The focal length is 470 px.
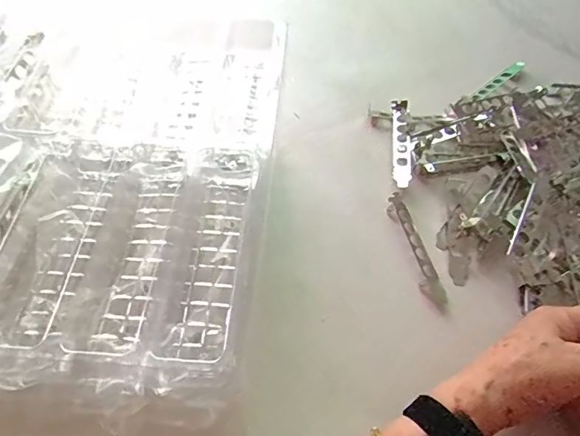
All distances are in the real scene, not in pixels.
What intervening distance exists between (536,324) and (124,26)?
0.470 meters

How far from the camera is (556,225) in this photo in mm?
461

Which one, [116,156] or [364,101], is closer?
[116,156]

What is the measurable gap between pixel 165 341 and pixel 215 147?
0.165 metres

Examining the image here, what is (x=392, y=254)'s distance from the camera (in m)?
0.462

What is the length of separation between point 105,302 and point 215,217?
0.097 metres

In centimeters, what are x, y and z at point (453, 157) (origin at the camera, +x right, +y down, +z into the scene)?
(18.4, -6.8, 53.0)

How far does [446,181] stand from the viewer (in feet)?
1.660

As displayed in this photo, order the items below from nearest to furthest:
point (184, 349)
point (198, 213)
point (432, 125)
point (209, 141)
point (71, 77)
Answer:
point (184, 349), point (198, 213), point (209, 141), point (71, 77), point (432, 125)

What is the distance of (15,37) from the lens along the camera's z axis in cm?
44.0

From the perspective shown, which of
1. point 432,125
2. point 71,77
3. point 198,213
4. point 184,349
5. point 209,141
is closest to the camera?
point 184,349

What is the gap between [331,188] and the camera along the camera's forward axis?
512mm

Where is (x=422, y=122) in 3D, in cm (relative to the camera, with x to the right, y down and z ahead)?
(15.3, -11.0, 54.4)

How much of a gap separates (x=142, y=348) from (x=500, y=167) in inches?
16.10

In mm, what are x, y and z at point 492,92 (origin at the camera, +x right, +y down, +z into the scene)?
(251, -156, 584)

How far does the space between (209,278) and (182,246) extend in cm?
3.4

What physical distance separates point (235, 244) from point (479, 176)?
30.3 cm

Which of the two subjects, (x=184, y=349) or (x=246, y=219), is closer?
(x=184, y=349)

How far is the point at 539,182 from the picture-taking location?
48.6cm

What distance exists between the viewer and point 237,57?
1.519 feet

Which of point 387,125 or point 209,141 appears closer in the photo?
point 209,141

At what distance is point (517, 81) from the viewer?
589 mm

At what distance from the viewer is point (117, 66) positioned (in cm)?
45.3
